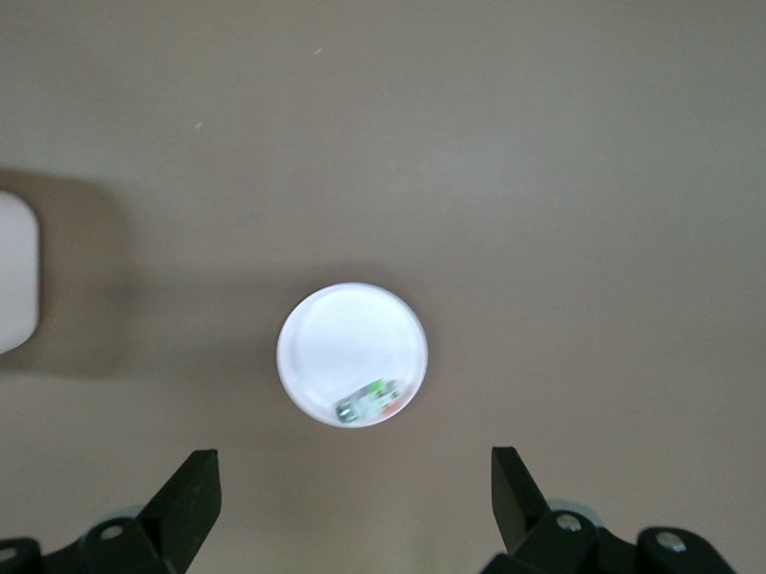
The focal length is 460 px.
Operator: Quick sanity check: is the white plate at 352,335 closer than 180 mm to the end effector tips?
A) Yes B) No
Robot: B) No
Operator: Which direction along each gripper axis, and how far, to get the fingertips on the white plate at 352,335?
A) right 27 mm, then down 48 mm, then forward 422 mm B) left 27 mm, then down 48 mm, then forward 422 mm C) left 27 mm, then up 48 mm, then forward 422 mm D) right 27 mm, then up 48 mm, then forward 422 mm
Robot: B) left 27 mm, then down 48 mm, then forward 422 mm
